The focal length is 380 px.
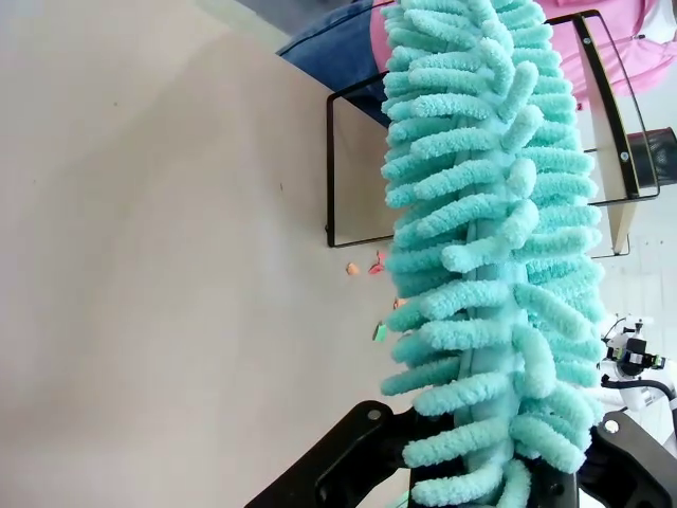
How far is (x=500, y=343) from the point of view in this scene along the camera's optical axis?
8.9 centimetres

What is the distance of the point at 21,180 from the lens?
0.19 m

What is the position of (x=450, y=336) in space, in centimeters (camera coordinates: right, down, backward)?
(2.5, 1.5, -9.0)

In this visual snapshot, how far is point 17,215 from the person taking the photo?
7.31 inches

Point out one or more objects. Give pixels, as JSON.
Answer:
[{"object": "teal duster", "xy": [487, 243]}]

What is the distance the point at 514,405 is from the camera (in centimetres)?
8.5

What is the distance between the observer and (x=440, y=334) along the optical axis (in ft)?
0.29

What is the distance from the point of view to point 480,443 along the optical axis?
80mm

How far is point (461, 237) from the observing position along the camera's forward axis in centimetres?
10.0

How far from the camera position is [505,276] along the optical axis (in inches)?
3.64
